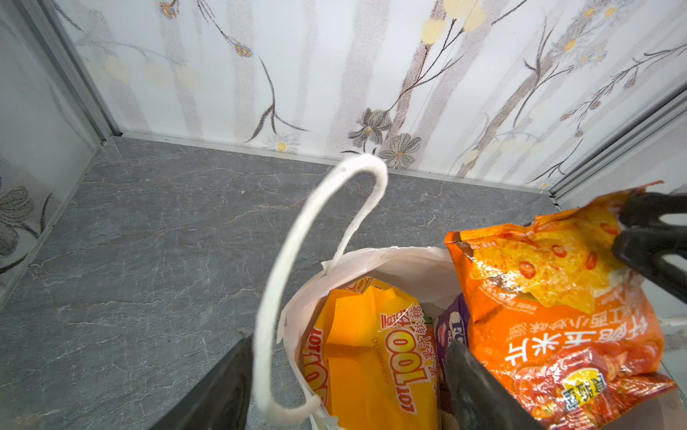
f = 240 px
Say someone nudges the purple packet at [451, 323] straight toward the middle of the picture. Would it slide left or right? Answer: left
To slip past the purple packet at [451, 323] without contact, should the gripper travel along the left or right part of the frame? Answer: left
